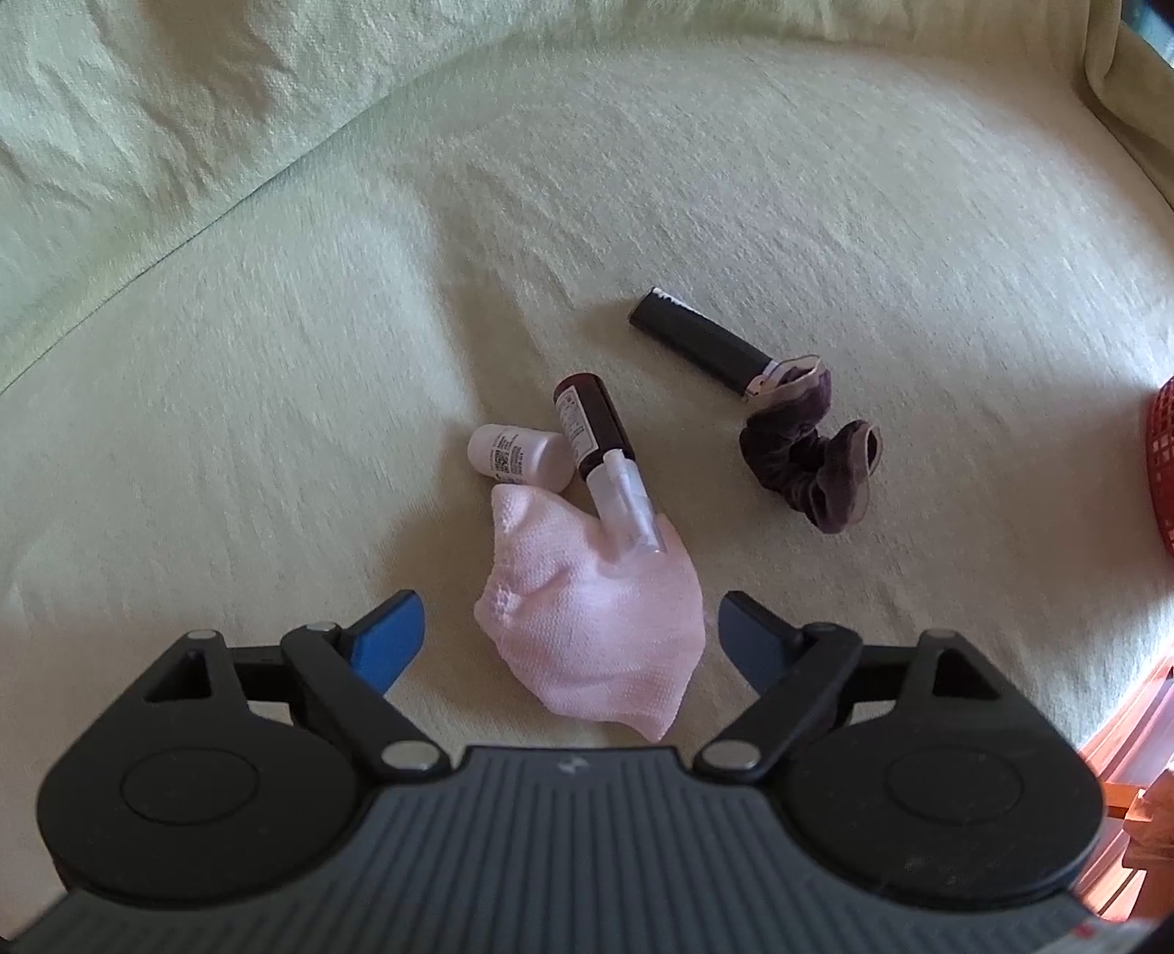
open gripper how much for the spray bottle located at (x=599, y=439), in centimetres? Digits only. 2.1
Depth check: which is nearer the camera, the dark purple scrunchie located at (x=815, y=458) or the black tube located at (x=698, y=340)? dark purple scrunchie
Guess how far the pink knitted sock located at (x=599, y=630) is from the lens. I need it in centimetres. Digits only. 19.1
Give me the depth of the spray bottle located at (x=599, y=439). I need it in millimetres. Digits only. 217
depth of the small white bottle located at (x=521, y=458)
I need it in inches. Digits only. 9.1
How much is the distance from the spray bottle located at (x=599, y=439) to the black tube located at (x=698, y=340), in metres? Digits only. 0.071
